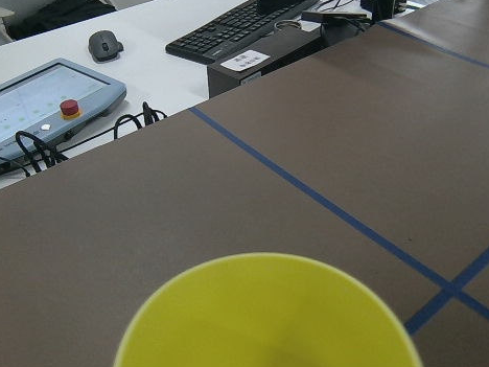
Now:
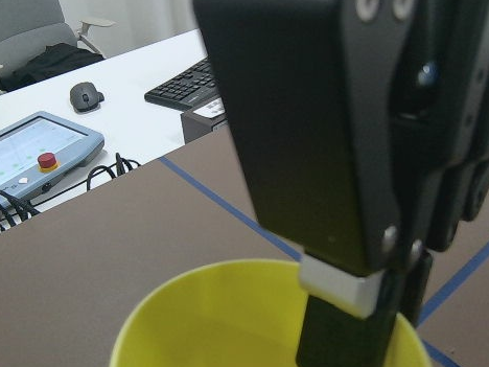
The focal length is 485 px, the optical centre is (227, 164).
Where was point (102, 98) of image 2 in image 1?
[122, 48]
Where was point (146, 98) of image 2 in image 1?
[167, 50]
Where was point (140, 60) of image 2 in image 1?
[159, 10]
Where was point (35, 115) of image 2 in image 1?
[54, 62]
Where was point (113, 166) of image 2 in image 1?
[139, 116]
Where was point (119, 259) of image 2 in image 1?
[154, 208]
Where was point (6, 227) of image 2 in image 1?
[32, 172]
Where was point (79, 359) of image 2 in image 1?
[119, 304]
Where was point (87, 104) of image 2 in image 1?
[106, 53]
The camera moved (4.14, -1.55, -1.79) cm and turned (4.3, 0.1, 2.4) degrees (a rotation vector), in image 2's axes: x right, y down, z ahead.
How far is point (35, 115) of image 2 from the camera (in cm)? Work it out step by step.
Same point in image 1: (54, 62)
Lens distortion: small
Without the rotation = (54, 62) rotated by (-4.3, -0.1, -2.4) degrees = (52, 107)
Disparity in x = 52 - 35 = 17 px
Pixels from centre = 52 - 227 = -175 px
Depth = (focal length · move right - pixels from centre · move ahead) / disparity = (485 · 4.14 - (-175) · (-1.79)) / 17 = (2007.9 - 313.25) / 17 = 1694.65 / 17 = 99.7 cm
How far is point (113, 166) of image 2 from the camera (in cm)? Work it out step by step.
Same point in image 1: (139, 116)
Lens distortion: small
Without the rotation = (139, 116) rotated by (-4.3, -0.1, -2.4) degrees = (137, 156)
Disparity in x = 137 - 113 = 24 px
Pixels from centre = 137 - 227 = -90 px
Depth = (focal length · move right - pixels from centre · move ahead) / disparity = (485 · 4.14 - (-90) · (-1.79)) / 24 = (2007.9 - 161.1) / 24 = 1846.8 / 24 = 77.0 cm
